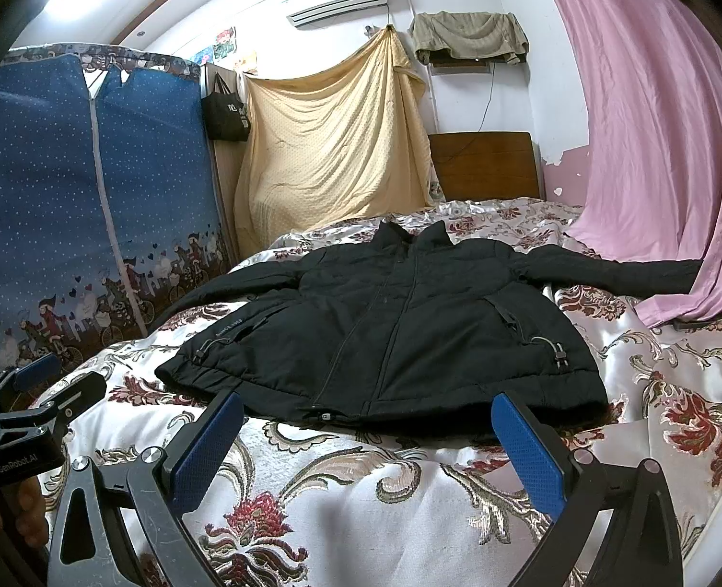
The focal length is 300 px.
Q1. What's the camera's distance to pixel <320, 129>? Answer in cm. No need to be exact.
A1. 162

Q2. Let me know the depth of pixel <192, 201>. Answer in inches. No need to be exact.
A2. 46

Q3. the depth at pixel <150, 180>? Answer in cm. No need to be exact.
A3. 92

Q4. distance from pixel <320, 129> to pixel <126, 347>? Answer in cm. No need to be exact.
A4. 168

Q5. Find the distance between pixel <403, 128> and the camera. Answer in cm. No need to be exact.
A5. 166

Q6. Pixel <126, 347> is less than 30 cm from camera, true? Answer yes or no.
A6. No.

